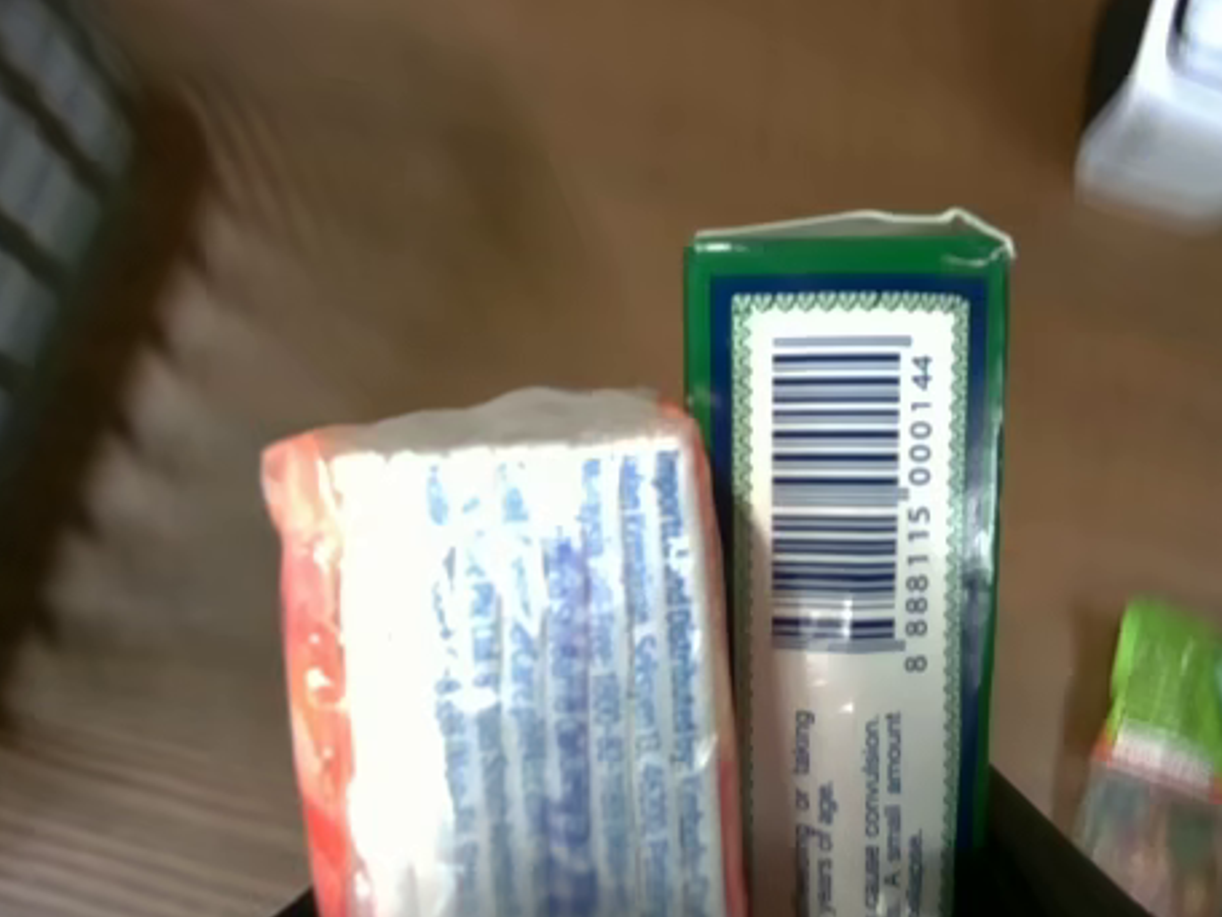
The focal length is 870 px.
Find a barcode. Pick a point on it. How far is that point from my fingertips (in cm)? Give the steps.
Where the fingertips would meet: at (714, 781), depth ≈ 9.5 cm
Barcode: at (837, 374), depth ≈ 6.6 cm
Forward = object depth − fingertip depth = 6.6 − 9.5 = -2.9 cm
Right of the fingertips ≈ 1.0 cm
Down from the fingertips ≈ -4.1 cm
Straight-line distance = √(forward² + right² + down²) = √((-2.9)² + 1.0² + (-4.1)²) = 5.1 cm
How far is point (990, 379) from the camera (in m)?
0.067
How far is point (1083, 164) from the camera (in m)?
0.420
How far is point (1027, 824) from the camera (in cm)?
7.2
